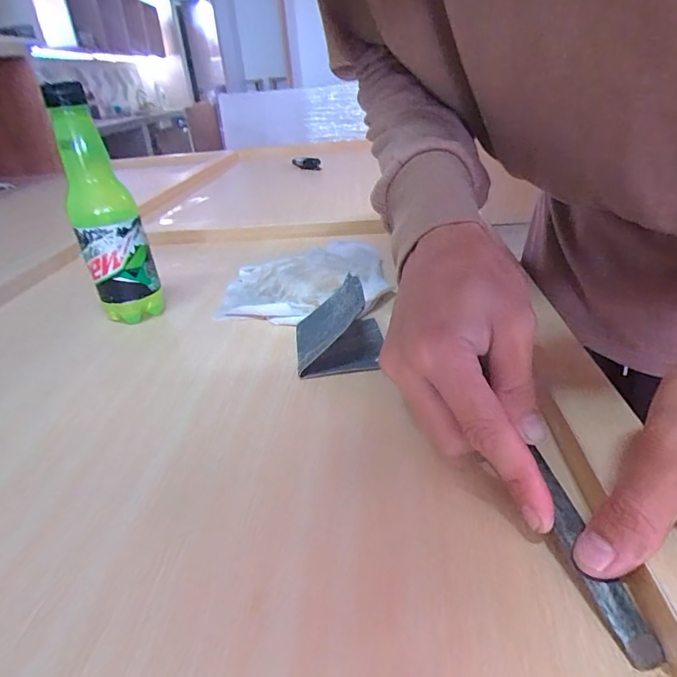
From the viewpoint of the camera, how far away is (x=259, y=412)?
0.298 metres

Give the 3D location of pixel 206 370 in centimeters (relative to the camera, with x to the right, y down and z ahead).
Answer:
(-10.3, 2.5, 34.8)

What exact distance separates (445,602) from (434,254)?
0.165 meters

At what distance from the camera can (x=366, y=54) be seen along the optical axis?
0.341 metres

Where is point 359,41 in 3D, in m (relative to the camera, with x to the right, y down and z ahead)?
(0.015, -0.222, 0.334)

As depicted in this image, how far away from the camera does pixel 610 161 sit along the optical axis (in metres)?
0.229

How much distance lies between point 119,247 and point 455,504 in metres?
0.341

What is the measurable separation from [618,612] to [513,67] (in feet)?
0.853

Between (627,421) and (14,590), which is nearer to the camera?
(14,590)

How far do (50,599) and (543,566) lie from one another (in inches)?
8.58

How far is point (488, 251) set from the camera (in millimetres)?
241

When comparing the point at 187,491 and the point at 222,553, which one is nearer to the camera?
the point at 222,553

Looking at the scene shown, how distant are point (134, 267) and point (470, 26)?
0.319 metres

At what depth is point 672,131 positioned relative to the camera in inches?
7.74

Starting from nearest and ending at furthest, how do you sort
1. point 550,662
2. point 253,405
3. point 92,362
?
point 550,662 < point 253,405 < point 92,362

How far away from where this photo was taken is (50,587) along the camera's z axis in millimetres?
202

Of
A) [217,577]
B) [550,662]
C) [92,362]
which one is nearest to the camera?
[550,662]

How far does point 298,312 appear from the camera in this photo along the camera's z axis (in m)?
0.410

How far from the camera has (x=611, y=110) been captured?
210 millimetres

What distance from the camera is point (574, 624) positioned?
17.4 centimetres

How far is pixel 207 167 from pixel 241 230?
676mm

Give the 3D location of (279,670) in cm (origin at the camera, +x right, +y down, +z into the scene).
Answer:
(-2.2, 12.6, 16.9)

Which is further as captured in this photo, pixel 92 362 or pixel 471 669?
pixel 92 362
